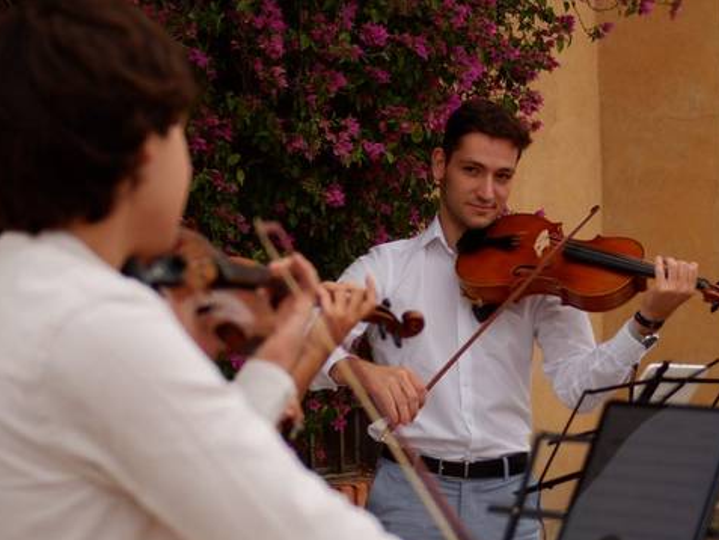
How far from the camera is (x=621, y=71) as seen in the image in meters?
7.72

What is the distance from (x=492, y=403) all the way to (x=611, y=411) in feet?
5.10

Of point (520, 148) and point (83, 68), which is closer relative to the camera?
point (83, 68)

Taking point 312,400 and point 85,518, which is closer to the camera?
point 85,518

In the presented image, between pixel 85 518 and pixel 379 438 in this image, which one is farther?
pixel 379 438

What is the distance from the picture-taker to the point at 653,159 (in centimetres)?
773

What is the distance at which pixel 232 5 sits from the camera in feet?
14.1

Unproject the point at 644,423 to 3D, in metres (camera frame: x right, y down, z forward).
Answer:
(0.45, 0.24, 2.57)

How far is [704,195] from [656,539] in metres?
5.44

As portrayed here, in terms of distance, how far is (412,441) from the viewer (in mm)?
4177

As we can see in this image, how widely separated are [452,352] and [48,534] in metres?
2.49

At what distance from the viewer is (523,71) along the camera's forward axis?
5040mm

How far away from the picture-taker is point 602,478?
2.54 metres

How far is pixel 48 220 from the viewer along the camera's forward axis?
1.83 metres

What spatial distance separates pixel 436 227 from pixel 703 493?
2000 mm

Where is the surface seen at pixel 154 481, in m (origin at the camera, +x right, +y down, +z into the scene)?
(-0.21, 0.22, 1.70)

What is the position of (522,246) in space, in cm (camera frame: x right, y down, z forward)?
(43, -6, 427)

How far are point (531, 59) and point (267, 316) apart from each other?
300cm

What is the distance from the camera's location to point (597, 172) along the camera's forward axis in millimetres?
7150

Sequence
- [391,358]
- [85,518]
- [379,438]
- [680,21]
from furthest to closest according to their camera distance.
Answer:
[680,21] > [391,358] > [379,438] > [85,518]

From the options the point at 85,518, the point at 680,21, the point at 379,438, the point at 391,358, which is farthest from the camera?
the point at 680,21

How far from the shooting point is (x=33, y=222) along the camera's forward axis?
6.06 ft

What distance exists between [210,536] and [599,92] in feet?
20.4
